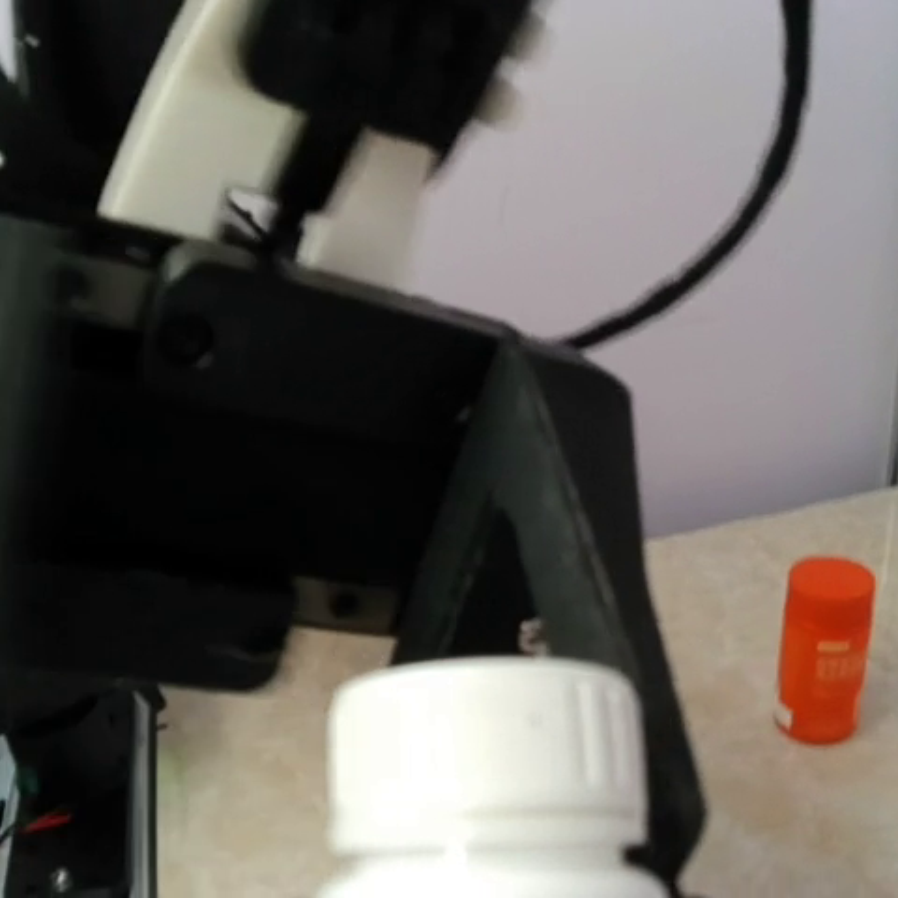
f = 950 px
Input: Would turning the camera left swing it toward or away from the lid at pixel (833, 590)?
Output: Away from.
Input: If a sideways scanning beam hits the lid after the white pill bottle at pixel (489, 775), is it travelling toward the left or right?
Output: Right.
